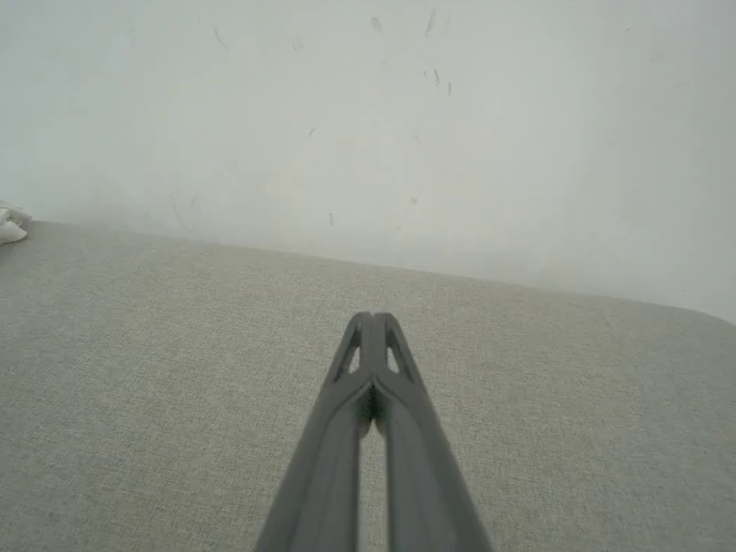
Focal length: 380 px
Q: What's the camera depth reading for the surface at (635, 471)?
A: 25.7 centimetres or so.
Q: What's the camera depth reading for the surface at (139, 215)?
A: 67.2 centimetres or so.
Q: What's the camera depth reading for the surface at (566, 87)?
A: 46.3 centimetres or so.
Q: What's the camera depth reading for the surface at (45, 438)?
A: 24.5 centimetres or so.
Q: What's the camera depth reading for the surface at (479, 244)?
A: 60.1 centimetres or so.
